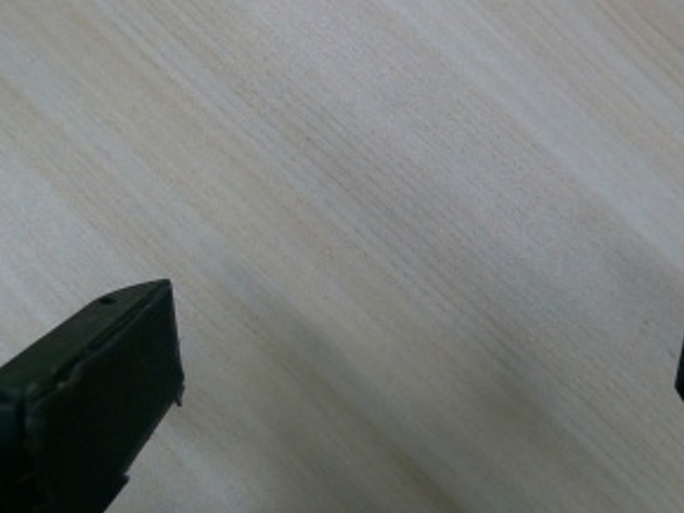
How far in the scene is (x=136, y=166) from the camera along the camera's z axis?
0.431 ft

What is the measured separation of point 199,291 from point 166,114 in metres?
0.046

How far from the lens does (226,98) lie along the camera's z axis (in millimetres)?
134

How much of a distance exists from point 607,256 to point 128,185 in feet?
0.400

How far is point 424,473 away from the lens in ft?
0.394

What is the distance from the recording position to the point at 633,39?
0.137 meters

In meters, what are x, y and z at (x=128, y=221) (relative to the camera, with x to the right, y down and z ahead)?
(-0.052, -0.009, 0.129)

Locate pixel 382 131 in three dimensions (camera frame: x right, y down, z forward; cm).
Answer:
(1.1, -3.2, 13.3)

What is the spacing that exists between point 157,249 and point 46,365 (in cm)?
6.7

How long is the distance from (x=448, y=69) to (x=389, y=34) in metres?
0.018

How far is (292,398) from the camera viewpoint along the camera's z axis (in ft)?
0.403

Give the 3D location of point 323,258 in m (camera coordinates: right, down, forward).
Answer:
(-0.004, 0.001, 0.128)

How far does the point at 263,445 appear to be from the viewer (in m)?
0.121

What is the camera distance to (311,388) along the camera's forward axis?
0.404 feet

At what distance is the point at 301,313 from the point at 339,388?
0.020m

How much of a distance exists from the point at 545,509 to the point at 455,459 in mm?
25

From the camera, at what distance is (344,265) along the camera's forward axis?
0.128 meters

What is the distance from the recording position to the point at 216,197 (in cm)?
13.0
